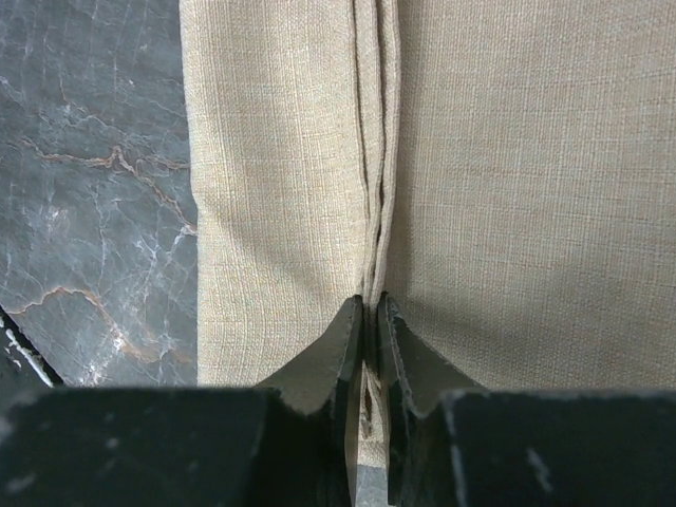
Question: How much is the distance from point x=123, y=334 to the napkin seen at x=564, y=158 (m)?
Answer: Roughly 0.191 m.

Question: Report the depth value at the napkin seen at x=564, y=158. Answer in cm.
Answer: 12.0 cm or so.

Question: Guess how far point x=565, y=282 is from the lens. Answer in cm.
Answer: It's about 12.2 cm away.

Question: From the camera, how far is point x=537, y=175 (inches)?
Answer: Somewhere near 4.9 in.

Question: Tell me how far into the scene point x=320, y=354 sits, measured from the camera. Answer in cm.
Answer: The depth is 9.6 cm.

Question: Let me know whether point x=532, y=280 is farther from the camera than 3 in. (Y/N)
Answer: Y

